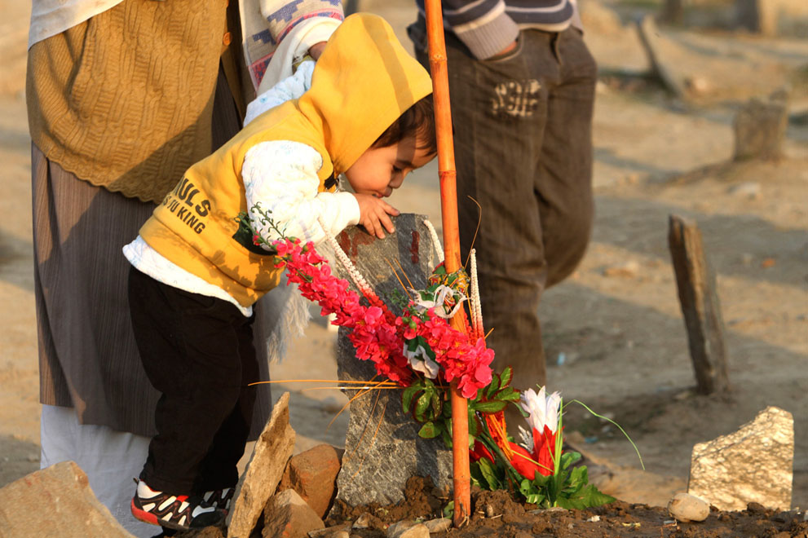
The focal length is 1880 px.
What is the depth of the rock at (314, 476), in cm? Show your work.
Edge pixels: (342, 450), (317, 515)
Physical size: about 19.3 cm
Apparent size = sqrt((342 - 317)^2 + (515 - 450)^2) = 70 px
Depth = focal length * physical size / apparent size = 1880 * 19.3 / 70 = 518.3 cm
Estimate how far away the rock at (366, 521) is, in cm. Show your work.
Edge pixels: (351, 526), (385, 526)
Physical size: about 9.0 cm
Apparent size = 385 - 351 = 34 px
Depth = focal length * physical size / apparent size = 1880 * 9.0 / 34 = 497.6 cm
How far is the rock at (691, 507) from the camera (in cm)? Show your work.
Edge pixels: (667, 507), (710, 507)
Physical size: about 10.9 cm
Apparent size = 710 - 667 = 43 px
Depth = focal length * physical size / apparent size = 1880 * 10.9 / 43 = 476.6 cm
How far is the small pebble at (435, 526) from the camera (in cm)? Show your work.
Edge pixels: (424, 524), (451, 520)
Physical size: about 6.9 cm
Apparent size = sqrt((451 - 424)^2 + (524 - 520)^2) = 27 px
Depth = focal length * physical size / apparent size = 1880 * 6.9 / 27 = 480.4 cm
